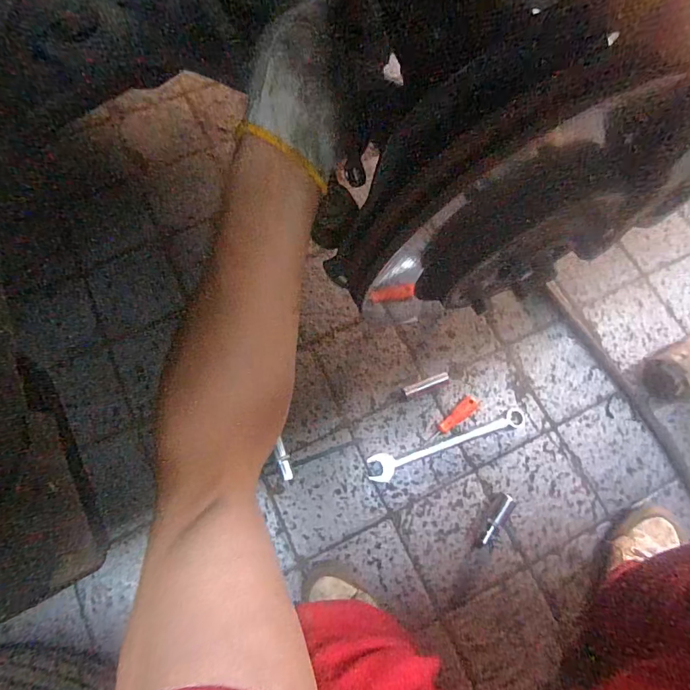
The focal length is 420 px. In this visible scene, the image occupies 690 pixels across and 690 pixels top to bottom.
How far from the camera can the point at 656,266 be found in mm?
803

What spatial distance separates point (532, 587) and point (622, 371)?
389 mm

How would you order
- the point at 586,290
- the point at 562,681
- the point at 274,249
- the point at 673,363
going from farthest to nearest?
the point at 586,290 > the point at 673,363 > the point at 562,681 > the point at 274,249

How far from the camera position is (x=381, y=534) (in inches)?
25.51

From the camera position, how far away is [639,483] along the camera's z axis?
673mm

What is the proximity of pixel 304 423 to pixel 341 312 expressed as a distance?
0.206 meters

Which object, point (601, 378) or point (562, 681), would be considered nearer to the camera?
point (562, 681)

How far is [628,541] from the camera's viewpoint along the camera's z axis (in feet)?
2.004

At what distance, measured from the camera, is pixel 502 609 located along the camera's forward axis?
0.618 metres

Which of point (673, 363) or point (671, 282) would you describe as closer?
point (673, 363)

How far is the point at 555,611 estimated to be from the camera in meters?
0.614

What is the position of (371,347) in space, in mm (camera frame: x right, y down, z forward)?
(47, 4, 734)

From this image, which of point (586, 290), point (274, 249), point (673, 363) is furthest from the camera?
point (586, 290)

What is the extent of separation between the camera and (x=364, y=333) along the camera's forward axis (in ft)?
2.426

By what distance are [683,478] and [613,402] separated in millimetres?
154

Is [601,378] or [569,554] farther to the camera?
[601,378]

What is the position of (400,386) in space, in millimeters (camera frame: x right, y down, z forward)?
(96, 72, 716)

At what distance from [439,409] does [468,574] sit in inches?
9.87

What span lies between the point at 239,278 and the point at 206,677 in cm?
22.6

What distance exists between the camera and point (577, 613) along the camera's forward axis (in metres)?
0.613

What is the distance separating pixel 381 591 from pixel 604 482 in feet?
1.301

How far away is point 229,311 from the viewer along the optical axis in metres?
0.294

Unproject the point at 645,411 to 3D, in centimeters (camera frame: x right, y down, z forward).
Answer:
(50.5, 11.3, 70.3)
